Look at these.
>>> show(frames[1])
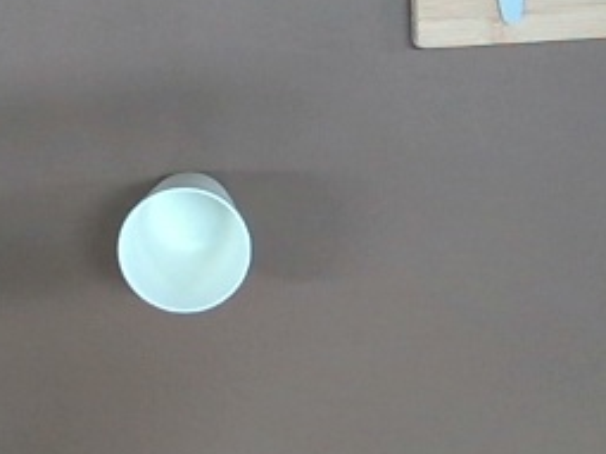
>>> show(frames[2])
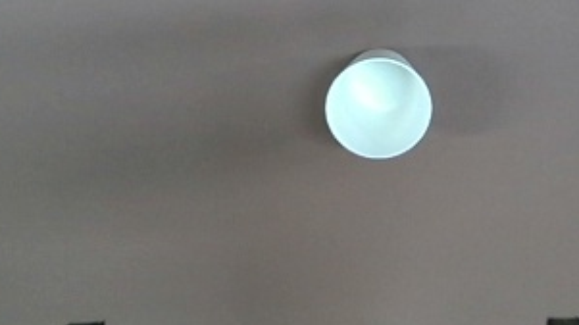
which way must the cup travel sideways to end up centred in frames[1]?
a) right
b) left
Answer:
a) right
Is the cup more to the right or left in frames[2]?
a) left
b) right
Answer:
b) right
